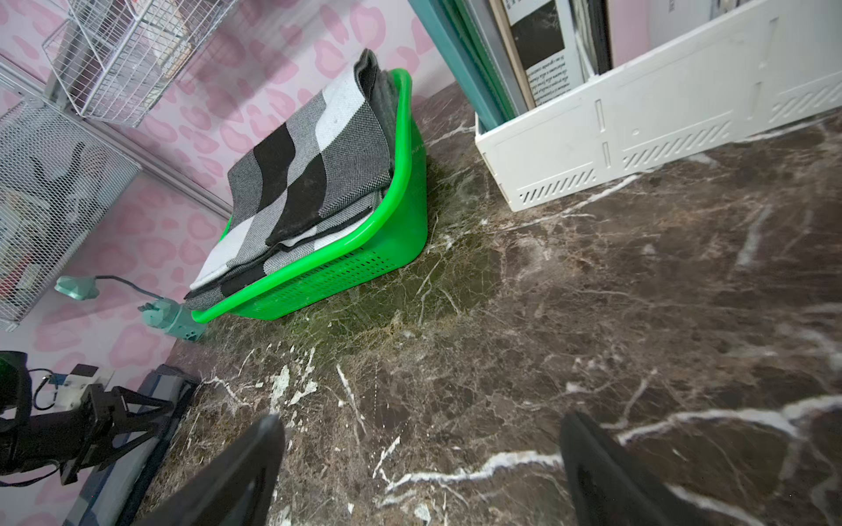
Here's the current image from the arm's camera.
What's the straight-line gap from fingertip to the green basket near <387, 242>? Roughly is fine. 21 centimeters
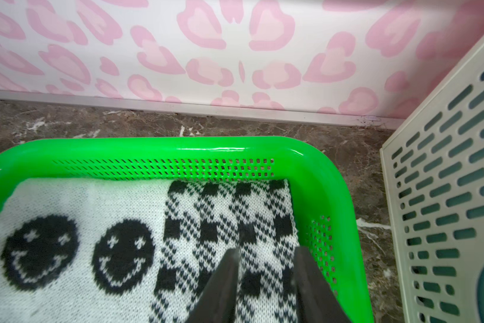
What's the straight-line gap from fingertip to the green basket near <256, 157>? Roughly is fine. 12 centimeters
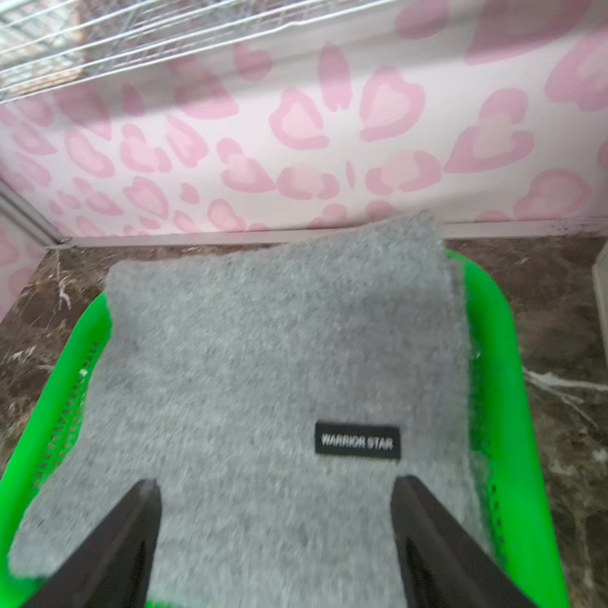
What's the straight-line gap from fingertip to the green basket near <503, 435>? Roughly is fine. 15 centimeters
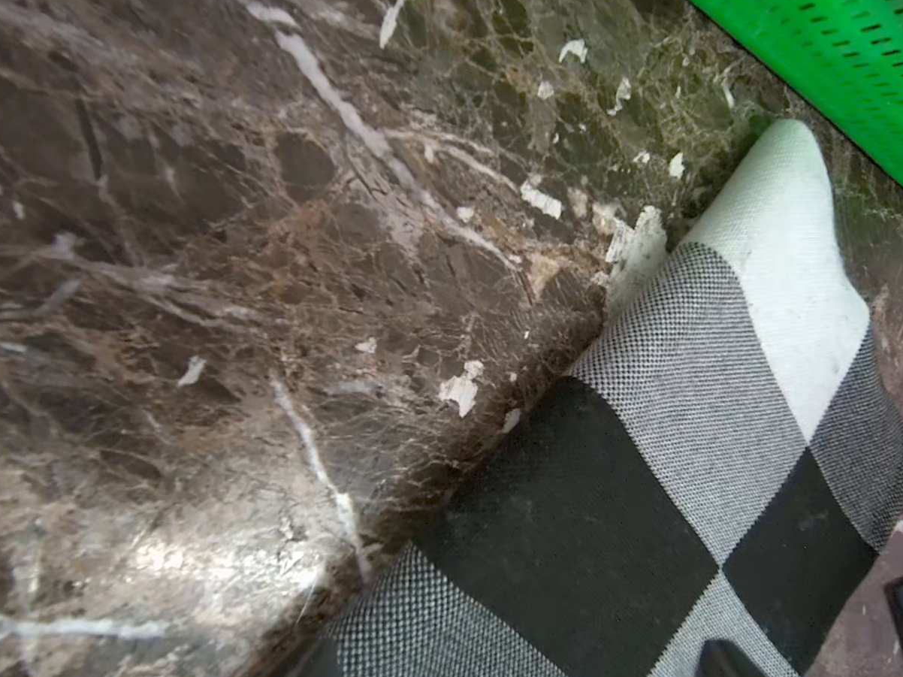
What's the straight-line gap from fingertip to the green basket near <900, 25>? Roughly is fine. 21 centimeters
